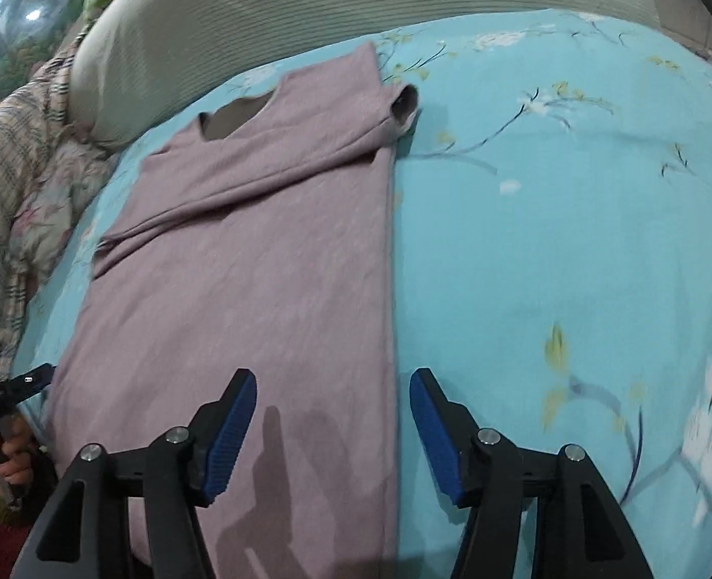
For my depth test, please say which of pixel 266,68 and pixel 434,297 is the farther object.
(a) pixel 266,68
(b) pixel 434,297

(a)

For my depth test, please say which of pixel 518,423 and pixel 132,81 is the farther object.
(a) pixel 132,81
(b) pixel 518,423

(a)

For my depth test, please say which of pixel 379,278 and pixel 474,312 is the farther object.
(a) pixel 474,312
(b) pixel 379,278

(b)

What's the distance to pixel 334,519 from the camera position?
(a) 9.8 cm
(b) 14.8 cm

(a)

